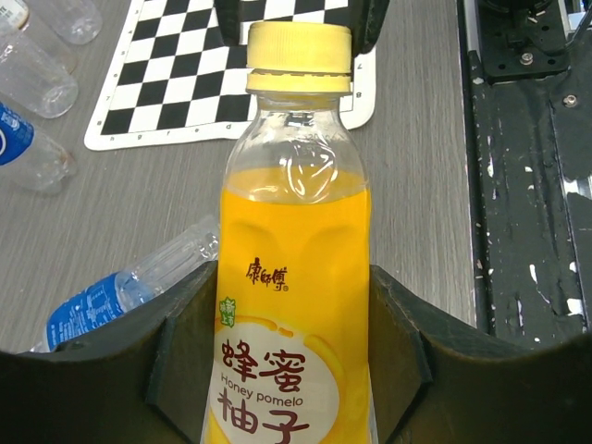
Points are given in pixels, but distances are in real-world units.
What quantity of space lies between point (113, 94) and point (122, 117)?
1.66 inches

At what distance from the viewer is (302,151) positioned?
0.365 feet

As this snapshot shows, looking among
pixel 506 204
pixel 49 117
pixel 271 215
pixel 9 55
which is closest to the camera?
pixel 271 215

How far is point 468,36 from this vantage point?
0.398m

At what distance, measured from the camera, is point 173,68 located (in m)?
0.485

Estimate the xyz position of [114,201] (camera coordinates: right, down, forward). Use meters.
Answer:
(-0.195, -0.022, 0.428)

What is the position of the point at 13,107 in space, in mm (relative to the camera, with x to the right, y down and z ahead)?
(-366, -148, 513)

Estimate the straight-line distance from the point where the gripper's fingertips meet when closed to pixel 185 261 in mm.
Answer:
251

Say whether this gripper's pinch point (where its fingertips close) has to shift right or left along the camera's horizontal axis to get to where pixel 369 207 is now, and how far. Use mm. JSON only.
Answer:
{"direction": "right", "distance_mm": 26}

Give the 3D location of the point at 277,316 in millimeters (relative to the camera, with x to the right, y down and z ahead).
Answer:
(-5, 27, 116)

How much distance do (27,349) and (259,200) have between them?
392mm

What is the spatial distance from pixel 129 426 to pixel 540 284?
0.309m

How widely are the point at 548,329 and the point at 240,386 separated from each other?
0.827 ft

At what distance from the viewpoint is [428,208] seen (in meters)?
0.339

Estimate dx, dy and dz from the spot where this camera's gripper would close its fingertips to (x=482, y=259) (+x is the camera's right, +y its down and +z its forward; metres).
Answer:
(0.150, 0.011, 0.164)

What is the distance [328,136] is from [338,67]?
0.061ft

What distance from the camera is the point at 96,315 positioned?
12.18 inches

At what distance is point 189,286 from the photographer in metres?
0.116

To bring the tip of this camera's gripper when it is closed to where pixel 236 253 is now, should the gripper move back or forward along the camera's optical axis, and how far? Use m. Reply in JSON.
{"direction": "back", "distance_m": 0.031}

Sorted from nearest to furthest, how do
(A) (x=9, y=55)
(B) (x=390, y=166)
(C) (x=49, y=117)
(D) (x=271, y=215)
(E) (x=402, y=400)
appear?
(E) (x=402, y=400) < (D) (x=271, y=215) < (B) (x=390, y=166) < (A) (x=9, y=55) < (C) (x=49, y=117)

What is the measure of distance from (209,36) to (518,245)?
0.415m

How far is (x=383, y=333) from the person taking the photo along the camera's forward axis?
10.5 centimetres

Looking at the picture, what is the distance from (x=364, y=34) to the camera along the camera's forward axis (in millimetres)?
109

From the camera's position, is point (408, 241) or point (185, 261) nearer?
point (408, 241)

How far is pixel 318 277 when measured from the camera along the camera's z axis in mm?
114

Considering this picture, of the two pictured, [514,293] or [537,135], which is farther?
[537,135]

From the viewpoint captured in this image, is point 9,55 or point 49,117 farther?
point 49,117
